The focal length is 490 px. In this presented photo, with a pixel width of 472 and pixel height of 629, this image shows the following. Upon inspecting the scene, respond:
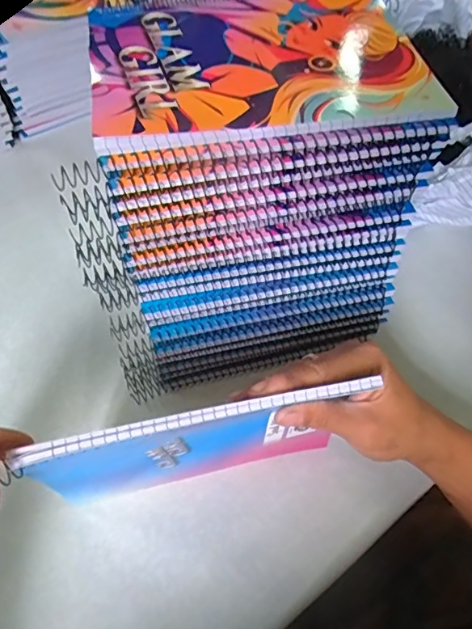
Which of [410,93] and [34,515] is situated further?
[34,515]

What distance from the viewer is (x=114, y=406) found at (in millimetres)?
407

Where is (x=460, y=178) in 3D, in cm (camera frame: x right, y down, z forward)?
(20.5, -12.5, 44.7)

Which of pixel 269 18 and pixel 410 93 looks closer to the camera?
pixel 410 93

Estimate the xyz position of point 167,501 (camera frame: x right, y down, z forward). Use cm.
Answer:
(-5.1, 14.0, 36.8)

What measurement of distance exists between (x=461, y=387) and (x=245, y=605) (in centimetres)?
24.5

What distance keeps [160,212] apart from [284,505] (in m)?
0.231

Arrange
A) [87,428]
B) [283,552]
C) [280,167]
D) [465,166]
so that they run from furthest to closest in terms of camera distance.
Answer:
[465,166] → [87,428] → [283,552] → [280,167]

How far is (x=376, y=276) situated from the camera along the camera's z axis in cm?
37.2

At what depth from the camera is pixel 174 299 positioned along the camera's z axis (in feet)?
1.146

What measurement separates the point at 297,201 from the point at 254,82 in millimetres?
72

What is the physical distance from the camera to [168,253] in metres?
0.306

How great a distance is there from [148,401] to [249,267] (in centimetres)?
14.8

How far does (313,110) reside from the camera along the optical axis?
0.262 metres

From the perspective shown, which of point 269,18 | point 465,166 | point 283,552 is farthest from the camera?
point 465,166

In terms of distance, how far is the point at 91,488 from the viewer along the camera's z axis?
1.165ft

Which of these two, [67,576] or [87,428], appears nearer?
[67,576]

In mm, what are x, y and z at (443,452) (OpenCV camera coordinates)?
(131, 87, 311)

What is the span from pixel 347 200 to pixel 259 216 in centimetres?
5.7

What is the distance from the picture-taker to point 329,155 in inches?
10.70

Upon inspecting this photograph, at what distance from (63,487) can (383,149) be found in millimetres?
304

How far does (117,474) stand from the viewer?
0.363m

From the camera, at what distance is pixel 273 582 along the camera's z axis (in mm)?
339
